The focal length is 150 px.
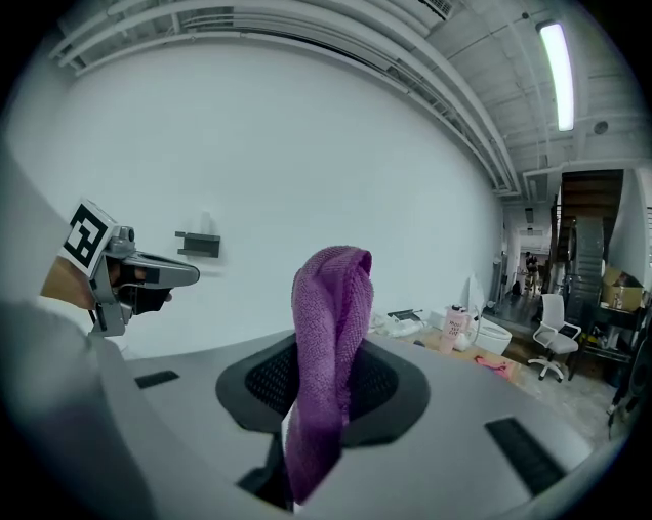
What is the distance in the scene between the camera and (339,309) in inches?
3.29

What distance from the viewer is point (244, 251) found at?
611 millimetres

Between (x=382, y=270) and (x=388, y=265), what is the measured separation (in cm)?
4.9

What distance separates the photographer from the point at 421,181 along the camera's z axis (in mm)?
959

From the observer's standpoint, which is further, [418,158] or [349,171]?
[418,158]

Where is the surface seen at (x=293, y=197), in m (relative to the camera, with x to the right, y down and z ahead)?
(-0.147, -0.286, 0.665)

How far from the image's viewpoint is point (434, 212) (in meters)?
1.029

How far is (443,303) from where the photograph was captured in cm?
119.1

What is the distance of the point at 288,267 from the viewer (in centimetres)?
68.9

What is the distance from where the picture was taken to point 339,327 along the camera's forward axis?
0.083 m

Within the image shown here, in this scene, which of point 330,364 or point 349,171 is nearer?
point 330,364

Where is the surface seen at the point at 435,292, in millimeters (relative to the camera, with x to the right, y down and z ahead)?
(908, 272, 1118)

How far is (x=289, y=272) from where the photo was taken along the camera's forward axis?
692 millimetres

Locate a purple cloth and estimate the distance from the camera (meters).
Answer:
(330, 337), 0.079 meters

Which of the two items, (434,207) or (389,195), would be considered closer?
(389,195)

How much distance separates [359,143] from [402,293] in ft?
3.205

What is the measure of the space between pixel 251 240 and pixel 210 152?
0.448m

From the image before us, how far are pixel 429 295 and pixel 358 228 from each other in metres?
0.843
